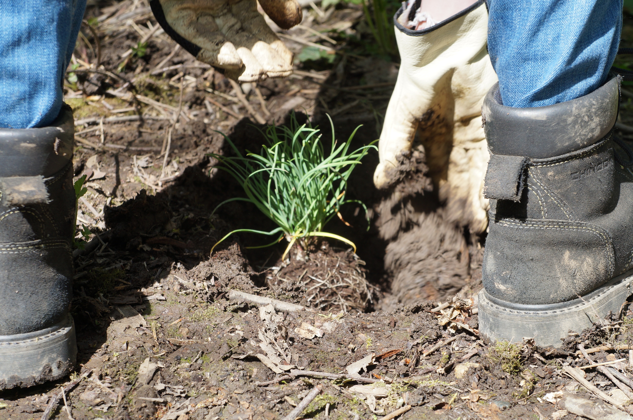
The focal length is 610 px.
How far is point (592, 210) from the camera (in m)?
0.42
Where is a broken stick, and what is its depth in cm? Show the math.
Pixel: (264, 301)
Endpoints: (228, 293), (303, 309)
Size in the image = √((303 - 228)² + (309 - 293)²) = 77 px
Actual size ≈ 6.0 cm
Distance = focal length × actual size / size in the image = 610 × 6.0 / 77 = 47.5 cm
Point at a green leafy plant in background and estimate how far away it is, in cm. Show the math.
Pixel: (295, 181)
Endpoints: (216, 207), (375, 147)
Size in the image = √((375 - 216)² + (207 - 147)²) = 170 px
Actual size ≈ 15.6 cm
Distance = focal length × actual size / size in the image = 610 × 15.6 / 170 = 56.0 cm
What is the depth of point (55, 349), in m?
0.40
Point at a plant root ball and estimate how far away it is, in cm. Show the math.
Pixel: (323, 279)
Endpoints: (273, 270), (376, 291)
Size in the image = √((376 - 273)² + (291 - 270)²) = 105 px
Actual size ≈ 9.8 cm
Distance = focal length × actual size / size in the image = 610 × 9.8 / 105 = 56.9 cm
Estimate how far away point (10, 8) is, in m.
0.37
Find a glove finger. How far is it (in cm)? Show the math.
Pixel: (397, 129)
Endpoints: (380, 187), (411, 83)
Size in the image = √((411 - 380)² + (187 - 83)²) = 109 px
Actual size ≈ 9.7 cm
Distance = focal length × actual size / size in the image = 610 × 9.7 / 109 = 54.3 cm
